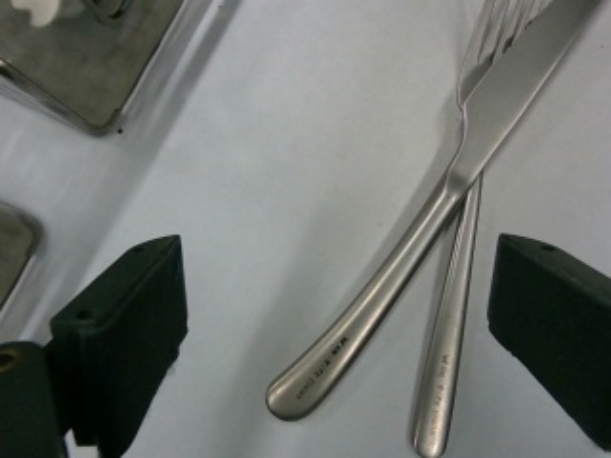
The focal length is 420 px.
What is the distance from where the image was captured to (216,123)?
0.176m

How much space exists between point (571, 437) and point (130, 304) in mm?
165

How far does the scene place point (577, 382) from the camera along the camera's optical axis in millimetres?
74

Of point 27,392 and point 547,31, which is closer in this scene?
point 27,392

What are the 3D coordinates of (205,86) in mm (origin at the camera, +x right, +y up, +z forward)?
(-43, 61, 179)

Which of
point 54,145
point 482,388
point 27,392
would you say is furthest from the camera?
point 54,145

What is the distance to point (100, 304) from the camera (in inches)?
2.68

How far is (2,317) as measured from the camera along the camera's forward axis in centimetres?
16.6

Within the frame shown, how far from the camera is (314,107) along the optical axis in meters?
0.175

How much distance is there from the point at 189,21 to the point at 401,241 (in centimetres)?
13.3

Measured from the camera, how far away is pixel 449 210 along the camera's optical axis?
16.4 cm

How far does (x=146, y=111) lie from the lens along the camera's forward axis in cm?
17.8

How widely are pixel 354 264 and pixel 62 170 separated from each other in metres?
0.129

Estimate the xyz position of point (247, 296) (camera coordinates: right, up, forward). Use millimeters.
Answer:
(-23, -27, 165)

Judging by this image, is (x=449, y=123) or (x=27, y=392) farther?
(x=449, y=123)

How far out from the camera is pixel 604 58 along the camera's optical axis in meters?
0.174

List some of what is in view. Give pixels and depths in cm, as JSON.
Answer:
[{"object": "knife", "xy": [434, 205], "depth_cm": 16.4}]
